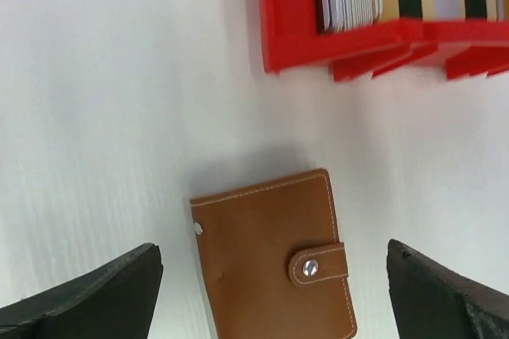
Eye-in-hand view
1. In this image, how far are the gripper's fingertips from the card holder at 271,252 (mm)? Number only.
64
